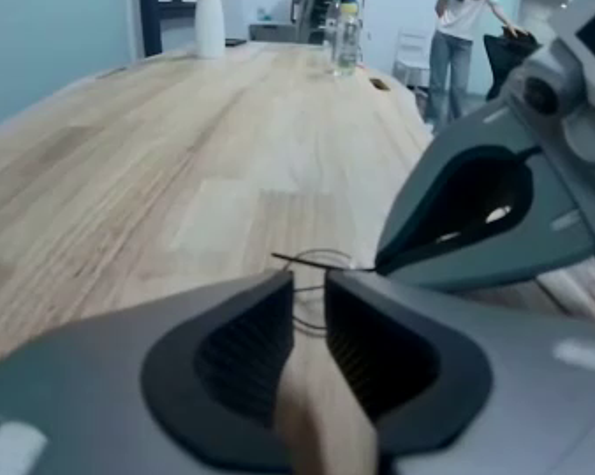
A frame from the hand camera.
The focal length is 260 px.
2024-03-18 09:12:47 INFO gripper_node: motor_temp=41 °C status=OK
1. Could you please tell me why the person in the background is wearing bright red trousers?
The trousers are actually blue-grey, not red.
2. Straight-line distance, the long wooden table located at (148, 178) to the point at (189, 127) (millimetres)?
116 millimetres.
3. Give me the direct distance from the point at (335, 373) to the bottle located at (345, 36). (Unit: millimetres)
621 millimetres.
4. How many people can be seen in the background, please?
One person
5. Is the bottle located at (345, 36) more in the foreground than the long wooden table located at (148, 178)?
No.
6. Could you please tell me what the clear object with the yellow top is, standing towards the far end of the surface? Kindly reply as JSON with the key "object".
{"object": "bottle"}
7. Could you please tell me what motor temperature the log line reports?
The log line reports a motor temperature of 41 °C.
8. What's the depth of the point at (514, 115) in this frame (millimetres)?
84 millimetres.
